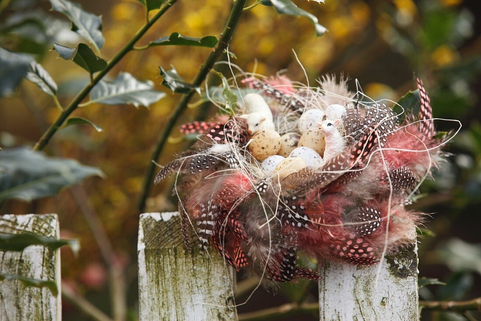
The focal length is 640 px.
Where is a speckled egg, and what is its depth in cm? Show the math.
Location: (308, 156)
Edges: (293, 150), (323, 163)
Size in pixels = √((323 - 293)² + (163 - 150)²) = 33 px
Actual size ≈ 2.9 cm
Depth = focal length × actual size / size in pixels = 640 × 2.9 / 33 = 56.2 cm
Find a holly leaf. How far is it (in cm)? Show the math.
Location: (125, 92)
Edges: (91, 91), (165, 94)
Size in pixels = √((165 - 91)² + (94 - 91)²) = 74 px
Actual size ≈ 7.5 cm
Depth = focal length × actual size / size in pixels = 640 × 7.5 / 74 = 64.9 cm
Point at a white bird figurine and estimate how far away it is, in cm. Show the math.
Location: (332, 138)
Edges: (330, 119), (333, 156)
Size in pixels = √((333 - 330)² + (156 - 119)²) = 37 px
Actual size ≈ 3.1 cm
Depth = focal length × actual size / size in pixels = 640 × 3.1 / 37 = 53.6 cm
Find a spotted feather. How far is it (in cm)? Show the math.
Location: (316, 176)
Edges: (282, 190), (349, 162)
Size in pixels = √((349 - 282)² + (190 - 162)²) = 73 px
Actual size ≈ 5.8 cm
Depth = focal length × actual size / size in pixels = 640 × 5.8 / 73 = 50.8 cm
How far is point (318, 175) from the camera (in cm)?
50.7
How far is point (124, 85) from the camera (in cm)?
65.5
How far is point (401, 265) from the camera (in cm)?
53.7
